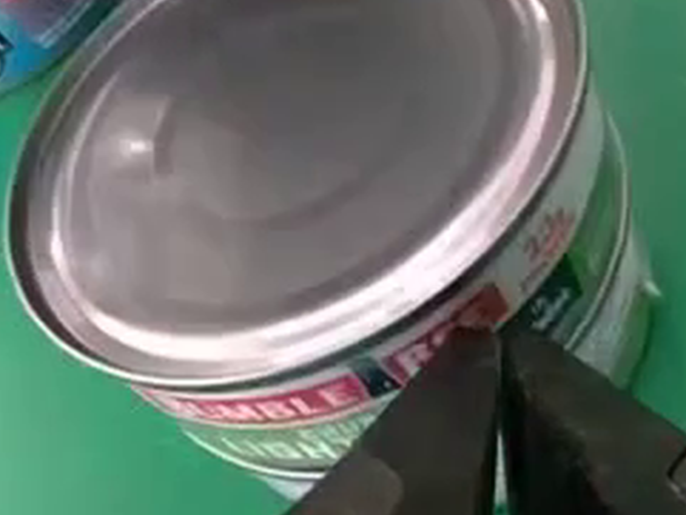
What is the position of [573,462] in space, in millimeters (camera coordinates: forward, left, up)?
(73, -18, -16)

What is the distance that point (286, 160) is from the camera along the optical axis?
0.114m

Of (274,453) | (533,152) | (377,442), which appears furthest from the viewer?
(274,453)

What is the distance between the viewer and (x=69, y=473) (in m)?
0.190

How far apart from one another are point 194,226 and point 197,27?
0.105 feet

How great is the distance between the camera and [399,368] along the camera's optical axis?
106 mm

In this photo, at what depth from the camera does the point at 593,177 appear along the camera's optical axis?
0.110 metres

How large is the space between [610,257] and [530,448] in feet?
0.143

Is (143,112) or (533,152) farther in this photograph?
(143,112)

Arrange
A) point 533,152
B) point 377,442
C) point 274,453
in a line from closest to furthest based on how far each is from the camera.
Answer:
point 377,442, point 533,152, point 274,453

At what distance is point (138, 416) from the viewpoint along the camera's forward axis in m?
0.190

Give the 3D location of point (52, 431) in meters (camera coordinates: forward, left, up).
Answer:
(0.198, 0.060, -0.036)

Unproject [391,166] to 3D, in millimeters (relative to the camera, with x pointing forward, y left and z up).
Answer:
(108, -6, 11)

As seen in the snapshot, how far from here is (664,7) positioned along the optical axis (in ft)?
0.619

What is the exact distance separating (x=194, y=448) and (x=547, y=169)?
0.346 feet

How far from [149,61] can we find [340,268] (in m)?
0.047

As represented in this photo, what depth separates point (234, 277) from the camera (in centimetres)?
10.9

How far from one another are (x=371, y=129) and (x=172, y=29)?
0.124ft

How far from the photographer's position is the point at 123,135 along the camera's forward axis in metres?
0.127

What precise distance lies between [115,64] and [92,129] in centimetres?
1.1

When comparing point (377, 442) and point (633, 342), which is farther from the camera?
point (633, 342)

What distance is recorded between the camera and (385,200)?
0.347ft
